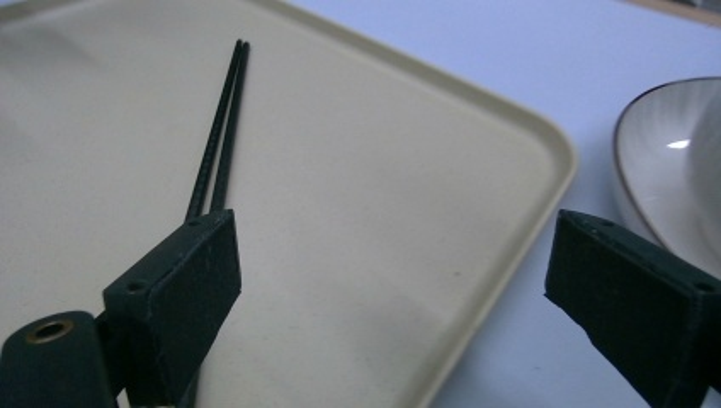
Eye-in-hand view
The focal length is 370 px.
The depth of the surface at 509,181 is 0.18 metres.
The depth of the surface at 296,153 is 0.19 metres.
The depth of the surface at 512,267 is 0.14 metres.
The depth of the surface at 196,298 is 0.07 metres.
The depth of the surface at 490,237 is 0.16 metres.
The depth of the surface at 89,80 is 0.23 metres.
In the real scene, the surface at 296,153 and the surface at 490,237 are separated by 0.10 metres, point to point.
